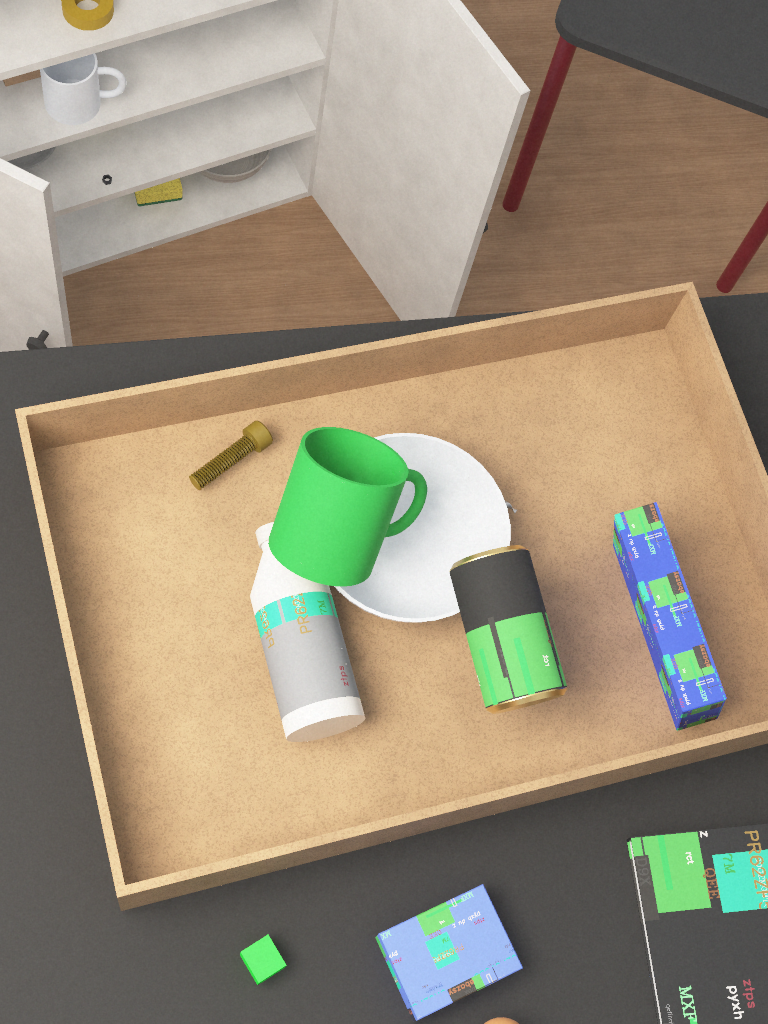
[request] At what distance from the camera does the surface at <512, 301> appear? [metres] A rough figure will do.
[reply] 2.5 m
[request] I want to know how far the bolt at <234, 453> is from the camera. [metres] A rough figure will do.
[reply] 1.3 m
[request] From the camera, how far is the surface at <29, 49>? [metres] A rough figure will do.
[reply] 1.9 m
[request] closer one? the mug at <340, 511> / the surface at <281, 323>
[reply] The mug at <340, 511>
